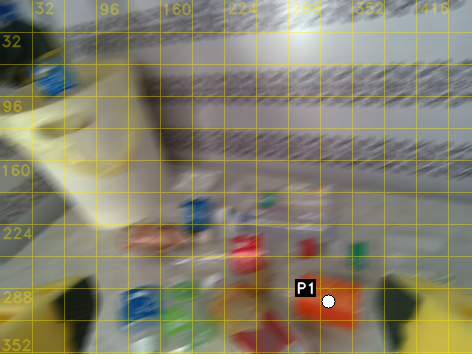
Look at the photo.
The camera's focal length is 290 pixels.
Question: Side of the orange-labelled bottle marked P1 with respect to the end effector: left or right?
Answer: right

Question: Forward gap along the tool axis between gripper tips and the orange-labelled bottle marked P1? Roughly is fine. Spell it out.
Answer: seven inches

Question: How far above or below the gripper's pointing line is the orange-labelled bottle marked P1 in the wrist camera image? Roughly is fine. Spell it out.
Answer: down by nine inches

